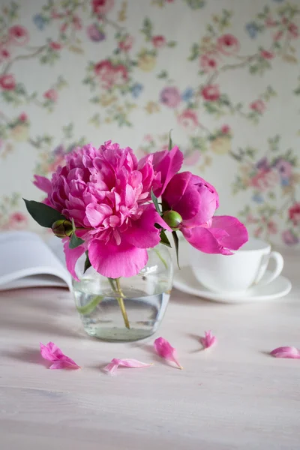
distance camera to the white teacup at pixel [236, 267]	87.1 cm
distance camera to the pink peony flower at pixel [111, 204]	65.4 cm
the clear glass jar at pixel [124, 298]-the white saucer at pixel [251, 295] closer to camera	the clear glass jar
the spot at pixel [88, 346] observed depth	74.6 cm
